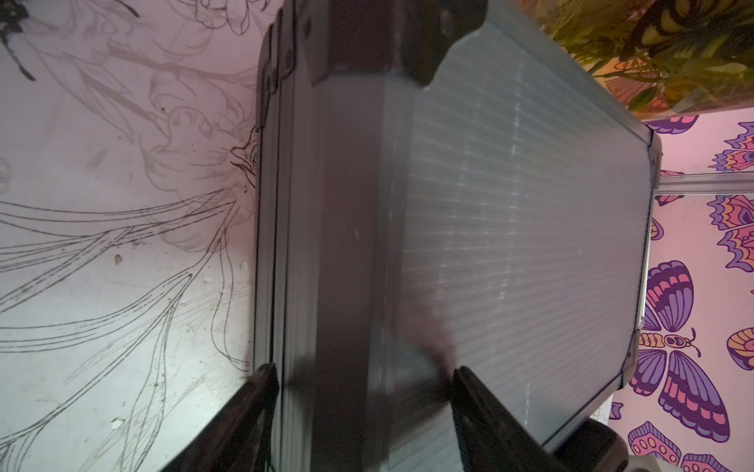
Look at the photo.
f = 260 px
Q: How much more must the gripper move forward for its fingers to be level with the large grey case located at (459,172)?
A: 1.7 cm ahead.
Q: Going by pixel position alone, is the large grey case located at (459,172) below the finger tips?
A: No.
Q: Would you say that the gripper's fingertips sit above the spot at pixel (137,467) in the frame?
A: Yes.
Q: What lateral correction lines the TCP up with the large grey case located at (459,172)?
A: 2.9 cm to the right, approximately.
